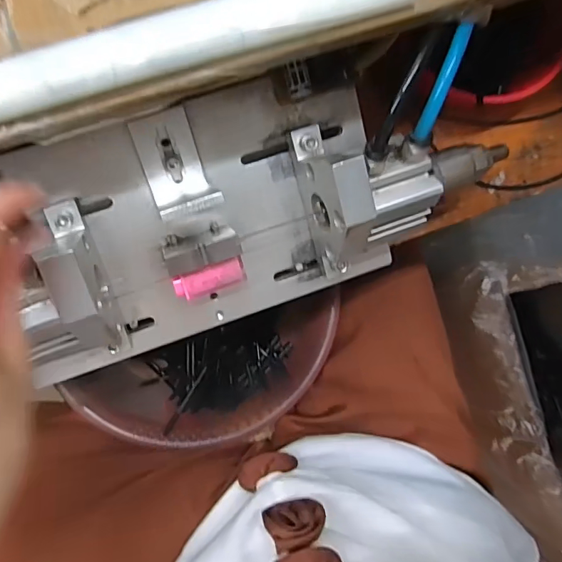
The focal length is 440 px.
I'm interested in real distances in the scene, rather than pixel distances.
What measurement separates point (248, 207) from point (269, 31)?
0.13 meters

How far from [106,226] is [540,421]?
0.65 metres

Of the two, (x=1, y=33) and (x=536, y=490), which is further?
(x=536, y=490)

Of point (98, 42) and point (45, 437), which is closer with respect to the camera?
point (98, 42)

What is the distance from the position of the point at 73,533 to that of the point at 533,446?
591 millimetres

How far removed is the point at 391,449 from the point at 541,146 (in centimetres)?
29.9

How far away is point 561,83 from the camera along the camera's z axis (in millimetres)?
397

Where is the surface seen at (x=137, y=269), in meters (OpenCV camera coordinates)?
(-0.102, -0.008, 0.305)

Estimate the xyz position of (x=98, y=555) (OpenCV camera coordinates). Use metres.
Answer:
(-0.181, 0.264, 0.452)

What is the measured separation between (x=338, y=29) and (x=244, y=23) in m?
0.05

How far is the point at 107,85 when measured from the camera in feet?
0.60

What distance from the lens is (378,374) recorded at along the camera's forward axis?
51.5 cm

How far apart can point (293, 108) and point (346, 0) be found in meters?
0.10

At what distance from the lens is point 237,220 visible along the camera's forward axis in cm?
31.1

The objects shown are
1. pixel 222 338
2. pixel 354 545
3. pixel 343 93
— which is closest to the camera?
pixel 343 93

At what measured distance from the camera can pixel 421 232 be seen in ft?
1.24

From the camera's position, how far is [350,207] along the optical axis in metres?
0.26

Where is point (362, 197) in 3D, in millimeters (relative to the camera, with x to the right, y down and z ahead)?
(46, -49, 259)

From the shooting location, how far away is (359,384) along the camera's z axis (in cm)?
52.4

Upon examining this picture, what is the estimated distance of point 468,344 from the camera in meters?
0.72

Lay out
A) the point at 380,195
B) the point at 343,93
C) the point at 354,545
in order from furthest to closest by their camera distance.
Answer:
the point at 354,545 → the point at 343,93 → the point at 380,195

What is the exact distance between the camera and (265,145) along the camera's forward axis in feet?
0.98

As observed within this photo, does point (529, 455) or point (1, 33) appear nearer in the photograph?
point (1, 33)
